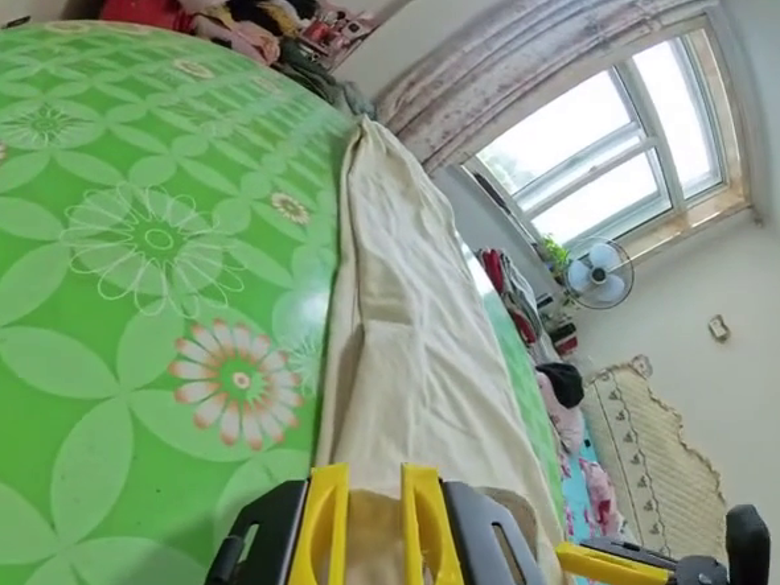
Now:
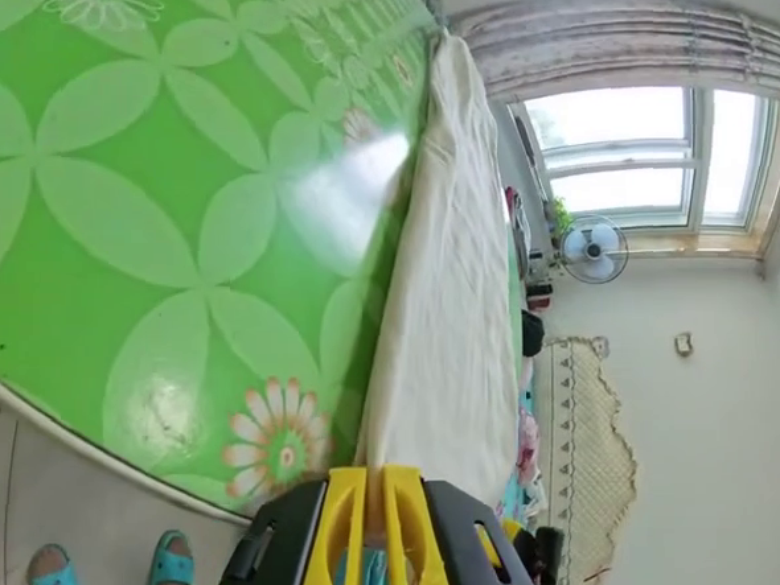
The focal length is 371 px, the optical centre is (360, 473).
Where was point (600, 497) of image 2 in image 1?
[693, 521]
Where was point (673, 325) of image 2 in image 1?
[702, 313]
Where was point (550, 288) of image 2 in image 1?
[573, 326]
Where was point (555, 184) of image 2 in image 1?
[538, 222]
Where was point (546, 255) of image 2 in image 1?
[556, 296]
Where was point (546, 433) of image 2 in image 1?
[619, 475]
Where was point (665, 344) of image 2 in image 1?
[701, 335]
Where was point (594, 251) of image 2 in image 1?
[599, 275]
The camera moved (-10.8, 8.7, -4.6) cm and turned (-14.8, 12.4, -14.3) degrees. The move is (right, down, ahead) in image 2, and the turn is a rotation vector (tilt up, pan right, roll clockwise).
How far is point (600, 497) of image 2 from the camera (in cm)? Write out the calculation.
Same point in image 1: (693, 521)
Lens distortion: too large to triangulate
Depth by eye: about 264.4 cm
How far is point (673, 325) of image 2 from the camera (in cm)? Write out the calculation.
Same point in image 1: (702, 313)
Lens distortion: too large to triangulate
Depth by eye: about 236.1 cm
